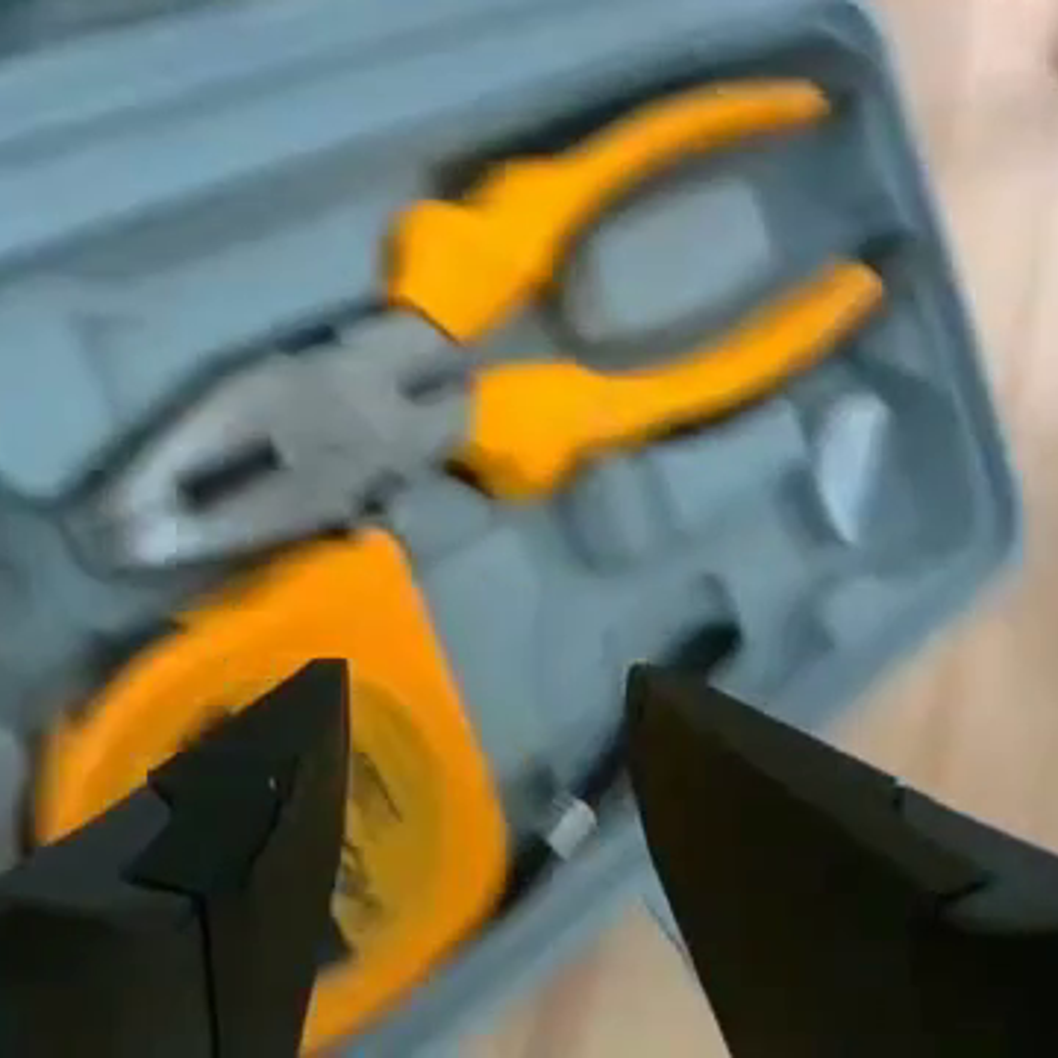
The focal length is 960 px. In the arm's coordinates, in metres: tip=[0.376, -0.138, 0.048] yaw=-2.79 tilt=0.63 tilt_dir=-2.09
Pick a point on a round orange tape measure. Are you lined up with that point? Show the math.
Round orange tape measure: pixel (415, 771)
Spot straight below the gripper: (390, 679)
Offset right in the picture ~ 0.005 m
Offset up in the picture ~ -0.013 m
Picture right, in the arm's axes = (cos(yaw), sin(yaw)) = (cos(-2.79), sin(-2.79)) = (-0.939, -0.344)
Picture up, in the arm's axes = (-sin(yaw), cos(yaw)) = (0.344, -0.939)
Move = offset right * picture right + offset up * picture up = 0.005 * (-0.939, -0.344) + (-0.013) * (0.344, -0.939) = (-0.009, 0.010) m
Goal = tip + move = (0.376, -0.138) + (-0.009, 0.010) = (0.367, -0.128) m
Length of the move = sqrt((-0.009)**2 + 0.010**2) = 0.013 m
Lined up (within 0.02 m)? 0.013 < 0.02, so yes
